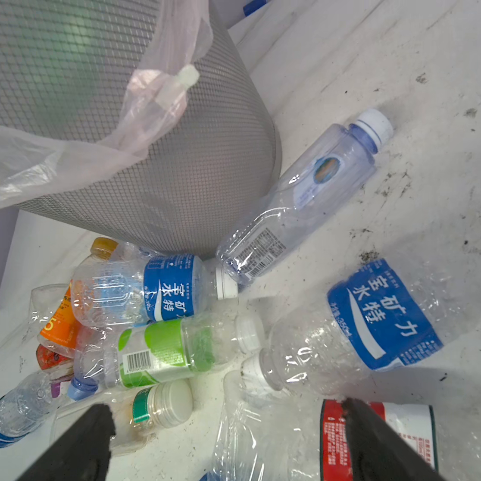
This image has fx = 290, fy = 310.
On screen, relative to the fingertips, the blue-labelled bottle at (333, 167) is higher.
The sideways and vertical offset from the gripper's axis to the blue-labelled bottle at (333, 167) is 9.6 centimetres right and 3.5 centimetres up.
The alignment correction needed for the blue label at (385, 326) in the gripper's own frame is 10.2 centimetres right and 3.3 centimetres down.
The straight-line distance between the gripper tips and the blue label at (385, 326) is 13.3 centimetres.
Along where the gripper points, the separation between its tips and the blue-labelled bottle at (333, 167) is 18.7 centimetres.
